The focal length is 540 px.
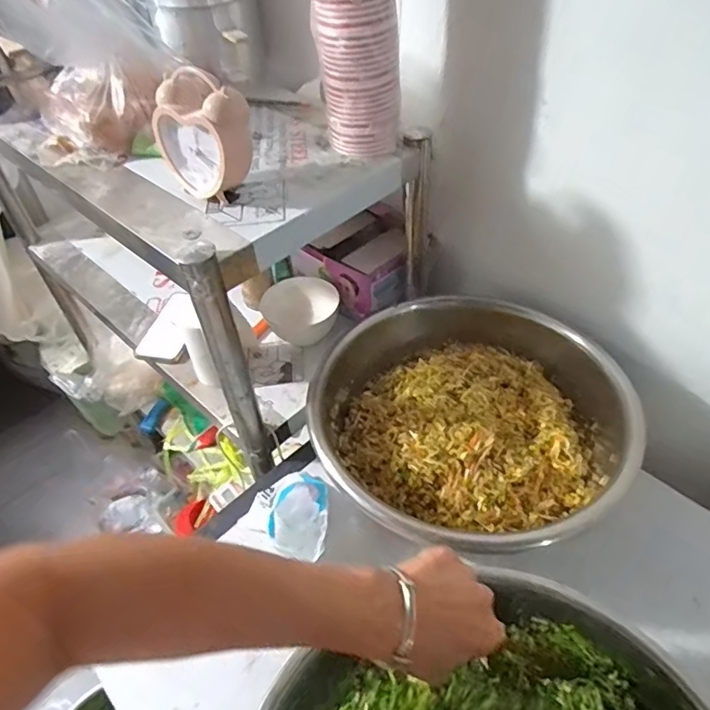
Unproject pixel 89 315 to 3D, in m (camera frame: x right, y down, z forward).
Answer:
(-0.656, -0.098, 1.340)

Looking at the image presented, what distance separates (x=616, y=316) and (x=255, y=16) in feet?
2.383

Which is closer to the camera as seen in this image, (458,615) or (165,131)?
(458,615)

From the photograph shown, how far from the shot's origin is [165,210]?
0.618m

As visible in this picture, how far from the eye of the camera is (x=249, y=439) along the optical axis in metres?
0.737

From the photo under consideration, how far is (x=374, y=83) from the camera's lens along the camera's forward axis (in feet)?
2.097

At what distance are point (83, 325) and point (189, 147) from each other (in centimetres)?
92.1

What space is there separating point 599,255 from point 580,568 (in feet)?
1.308

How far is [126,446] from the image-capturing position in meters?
1.655

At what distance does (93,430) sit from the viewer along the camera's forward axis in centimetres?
160.0

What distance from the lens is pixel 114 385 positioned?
121.6cm

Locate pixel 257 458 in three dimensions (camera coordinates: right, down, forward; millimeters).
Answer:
(-139, 147, 775)

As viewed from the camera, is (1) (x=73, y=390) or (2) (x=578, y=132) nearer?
(2) (x=578, y=132)

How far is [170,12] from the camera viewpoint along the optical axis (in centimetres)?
81.3

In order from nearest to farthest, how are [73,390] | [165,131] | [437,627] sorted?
1. [437,627]
2. [165,131]
3. [73,390]

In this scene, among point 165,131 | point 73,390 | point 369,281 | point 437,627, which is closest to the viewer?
point 437,627

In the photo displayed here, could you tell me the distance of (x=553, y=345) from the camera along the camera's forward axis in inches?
32.11

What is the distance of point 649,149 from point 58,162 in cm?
75.0

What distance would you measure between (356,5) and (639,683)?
2.335ft

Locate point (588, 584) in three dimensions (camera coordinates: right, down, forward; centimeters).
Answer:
(27.8, 27.4, 64.7)

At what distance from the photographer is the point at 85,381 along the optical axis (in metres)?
1.139

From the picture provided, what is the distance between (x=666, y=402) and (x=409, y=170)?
18.06 inches

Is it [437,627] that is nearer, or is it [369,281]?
[437,627]
